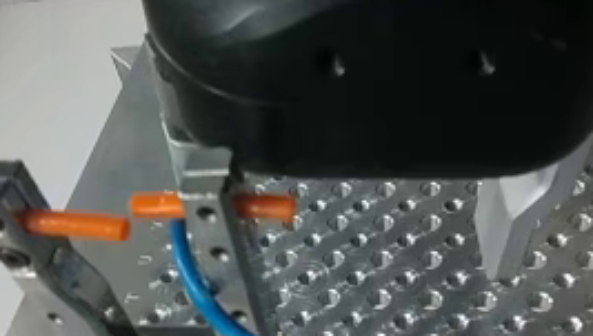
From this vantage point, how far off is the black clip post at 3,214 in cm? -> around 8.3 centimeters
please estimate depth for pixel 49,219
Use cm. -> around 8.5 centimeters
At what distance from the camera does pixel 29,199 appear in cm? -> around 8.7 centimeters
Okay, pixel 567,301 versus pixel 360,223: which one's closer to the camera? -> pixel 567,301
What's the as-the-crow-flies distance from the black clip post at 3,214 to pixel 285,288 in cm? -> around 19.4 centimeters
